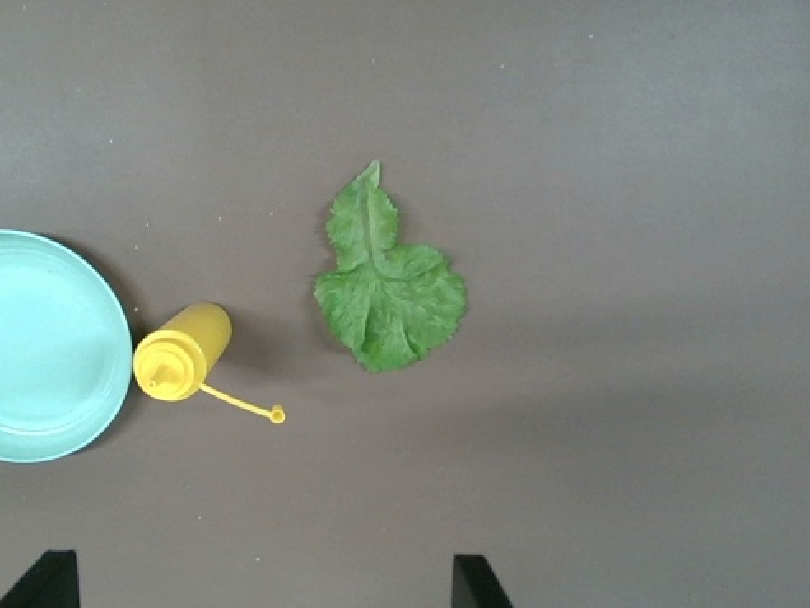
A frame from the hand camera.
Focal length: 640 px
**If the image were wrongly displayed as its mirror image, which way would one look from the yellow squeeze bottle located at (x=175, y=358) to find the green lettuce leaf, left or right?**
Left

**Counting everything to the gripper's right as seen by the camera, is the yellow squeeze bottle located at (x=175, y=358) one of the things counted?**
No

